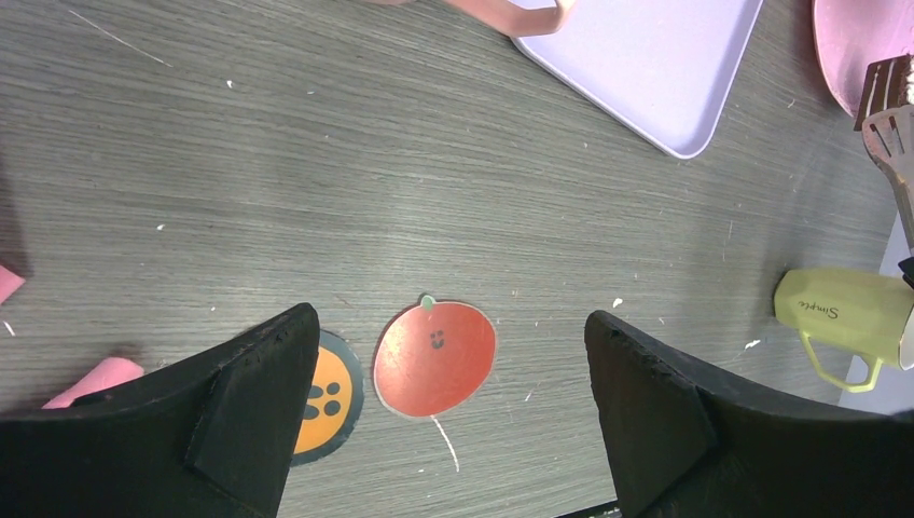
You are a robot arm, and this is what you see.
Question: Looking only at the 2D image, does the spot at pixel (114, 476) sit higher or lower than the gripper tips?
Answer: Lower.

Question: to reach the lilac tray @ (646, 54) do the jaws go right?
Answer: Yes.

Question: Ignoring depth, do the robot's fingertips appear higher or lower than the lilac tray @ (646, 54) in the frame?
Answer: Lower.

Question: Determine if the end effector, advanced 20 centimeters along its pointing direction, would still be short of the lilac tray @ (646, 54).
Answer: Yes.

